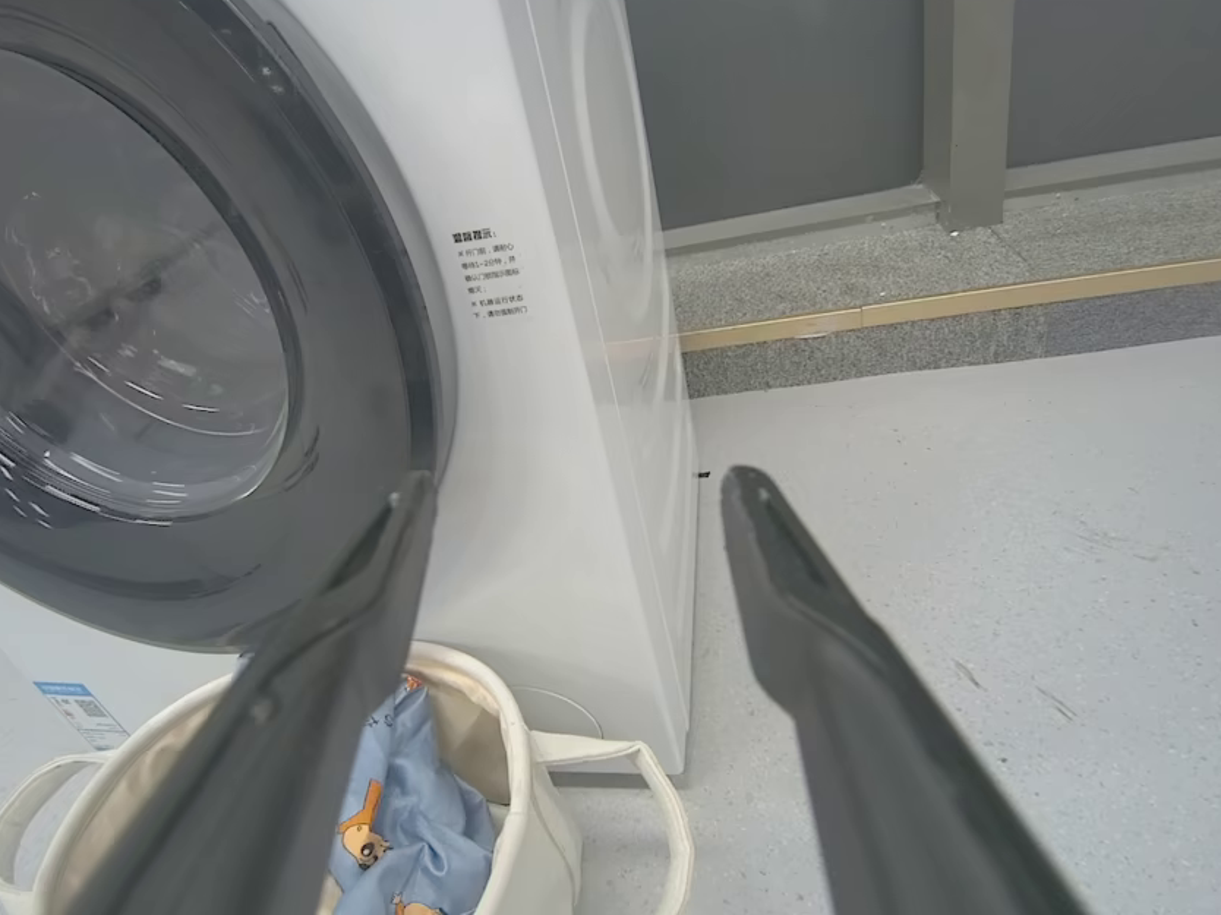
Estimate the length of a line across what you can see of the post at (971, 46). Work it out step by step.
True size ≈ 14.1 cm
Opposite edges: (923, 46), (1010, 46)
Apparent size = 1010 - 923 = 87 px
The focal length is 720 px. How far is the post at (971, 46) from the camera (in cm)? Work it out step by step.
Depth = focal length * true size / apparent size = 720 * 14.1 / 87 = 116.7 cm
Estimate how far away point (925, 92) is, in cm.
126.3
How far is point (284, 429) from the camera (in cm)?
46.4
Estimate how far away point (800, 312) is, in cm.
112.9
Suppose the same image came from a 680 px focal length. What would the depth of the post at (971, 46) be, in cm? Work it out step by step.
Depth = focal length * true size / apparent size = 680 * 14.1 / 87 = 110.2 cm
